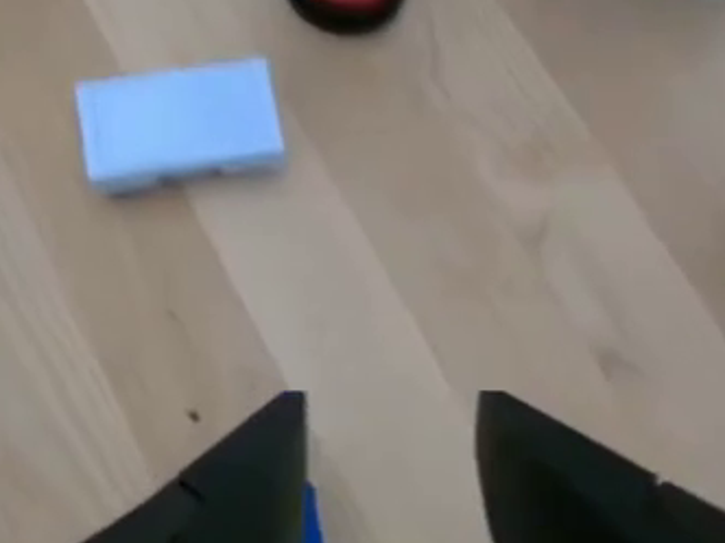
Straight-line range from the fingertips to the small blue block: 149 millimeters.
